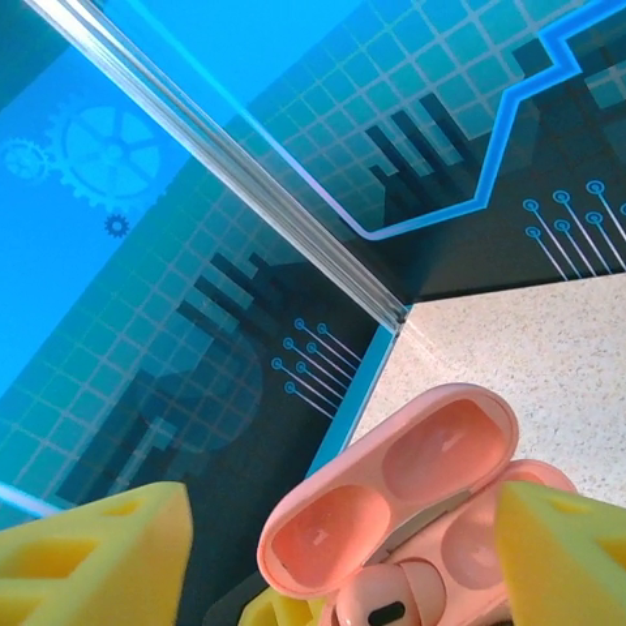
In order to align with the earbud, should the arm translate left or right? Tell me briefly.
Right, judging by the image.
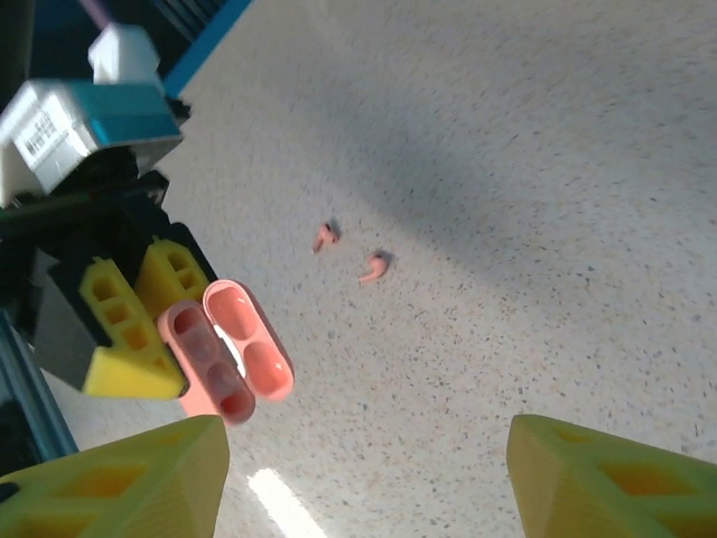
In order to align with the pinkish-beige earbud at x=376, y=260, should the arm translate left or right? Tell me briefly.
Right, judging by the image.
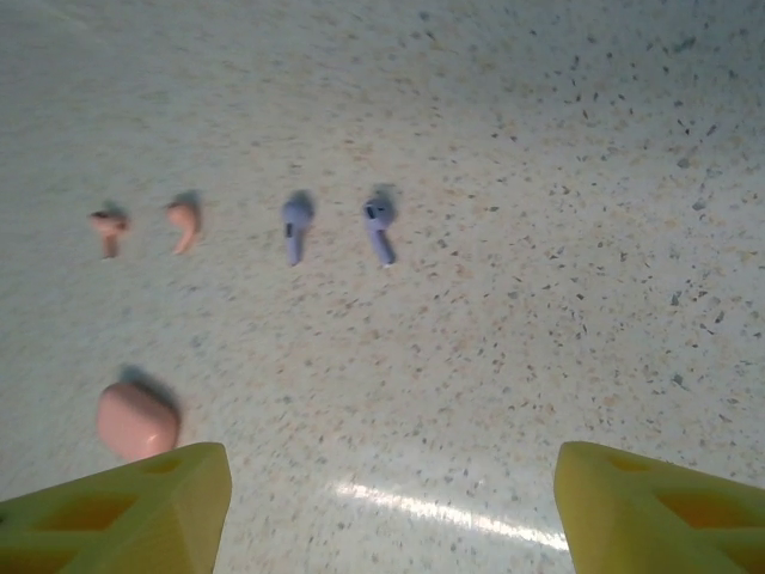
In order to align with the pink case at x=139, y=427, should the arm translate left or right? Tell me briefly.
Left, judging by the image.
